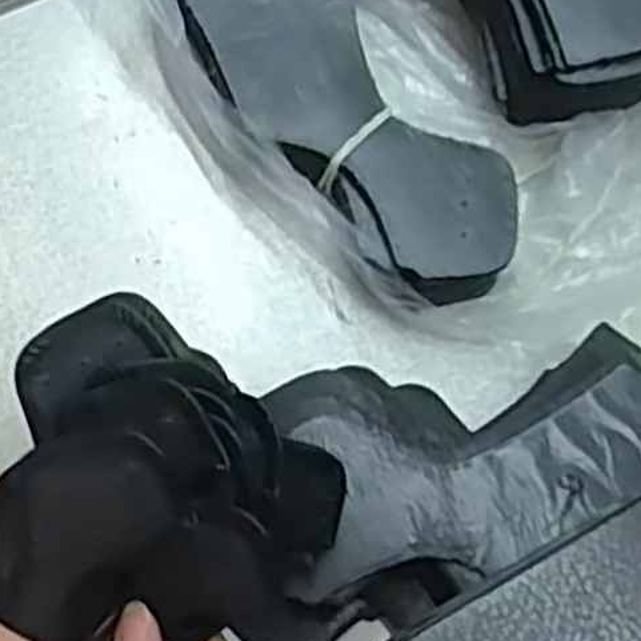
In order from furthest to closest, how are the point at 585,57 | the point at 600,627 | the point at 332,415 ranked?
the point at 585,57
the point at 332,415
the point at 600,627

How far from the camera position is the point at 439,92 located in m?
0.49

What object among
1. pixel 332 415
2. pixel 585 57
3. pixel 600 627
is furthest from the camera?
pixel 585 57

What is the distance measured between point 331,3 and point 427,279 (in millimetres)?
142

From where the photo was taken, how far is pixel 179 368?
32.1 cm

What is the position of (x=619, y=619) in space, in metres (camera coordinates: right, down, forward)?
(0.063, 0.064, 0.224)

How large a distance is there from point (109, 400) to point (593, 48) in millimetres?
255

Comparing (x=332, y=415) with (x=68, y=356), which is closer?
(x=68, y=356)

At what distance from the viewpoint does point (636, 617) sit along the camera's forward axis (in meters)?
0.23

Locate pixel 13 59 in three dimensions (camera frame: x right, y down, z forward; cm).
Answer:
(-14.6, -12.4, 46.9)

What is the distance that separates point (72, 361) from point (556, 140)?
0.846ft

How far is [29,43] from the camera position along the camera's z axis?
47.5 cm

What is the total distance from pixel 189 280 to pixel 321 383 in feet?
0.27

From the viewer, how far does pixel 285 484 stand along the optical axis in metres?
0.35

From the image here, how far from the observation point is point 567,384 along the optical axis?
16.53 inches

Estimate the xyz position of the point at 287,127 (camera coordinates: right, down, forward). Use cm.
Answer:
(-1.5, -8.3, 43.8)

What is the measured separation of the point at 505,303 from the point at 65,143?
8.22 inches

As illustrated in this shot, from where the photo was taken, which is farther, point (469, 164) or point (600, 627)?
point (469, 164)

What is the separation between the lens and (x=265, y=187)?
0.45m

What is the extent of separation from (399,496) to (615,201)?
0.563 feet

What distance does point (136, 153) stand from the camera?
1.518 ft

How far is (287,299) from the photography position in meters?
0.44

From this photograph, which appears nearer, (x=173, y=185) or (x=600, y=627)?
(x=600, y=627)
